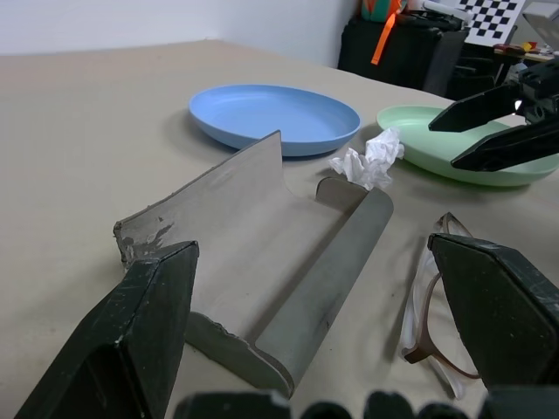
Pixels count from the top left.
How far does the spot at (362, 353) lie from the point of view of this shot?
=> approximately 145 mm
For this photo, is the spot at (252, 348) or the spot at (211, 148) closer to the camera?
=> the spot at (252, 348)
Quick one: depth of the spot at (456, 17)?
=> approximately 891 mm
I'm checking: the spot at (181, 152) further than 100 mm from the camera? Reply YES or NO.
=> YES
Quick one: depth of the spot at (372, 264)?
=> approximately 194 mm
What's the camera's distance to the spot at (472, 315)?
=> approximately 81 mm
